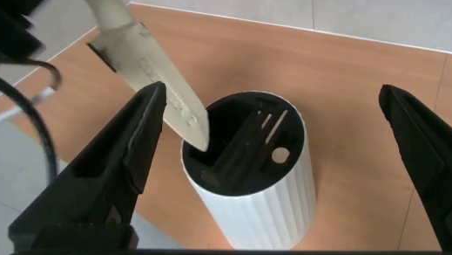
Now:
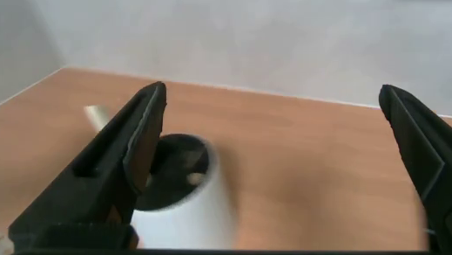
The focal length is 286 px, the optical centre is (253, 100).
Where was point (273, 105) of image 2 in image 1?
[360, 54]
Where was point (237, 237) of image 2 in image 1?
[315, 212]
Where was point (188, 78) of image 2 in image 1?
[259, 17]
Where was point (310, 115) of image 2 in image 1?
[410, 71]
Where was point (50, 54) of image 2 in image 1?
out of view
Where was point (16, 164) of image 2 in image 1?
[91, 102]
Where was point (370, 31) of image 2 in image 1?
out of view
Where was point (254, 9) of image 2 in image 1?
out of view
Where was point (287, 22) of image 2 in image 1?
out of view
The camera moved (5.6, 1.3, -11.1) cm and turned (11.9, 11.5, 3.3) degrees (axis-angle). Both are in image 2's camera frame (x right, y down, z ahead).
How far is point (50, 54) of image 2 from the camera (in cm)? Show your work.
Match in image 1: out of view, so can't triangulate
Depth ≈ 112.8 cm
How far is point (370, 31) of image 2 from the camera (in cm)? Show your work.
Match in image 1: out of view, so can't triangulate
Depth ≈ 67.2 cm
